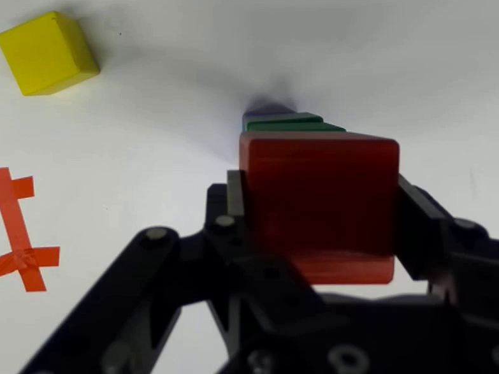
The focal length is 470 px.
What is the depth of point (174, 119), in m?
0.394
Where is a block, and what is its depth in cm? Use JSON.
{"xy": [48, 54], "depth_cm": 33.4}
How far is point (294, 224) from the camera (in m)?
0.154
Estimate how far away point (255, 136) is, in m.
0.168
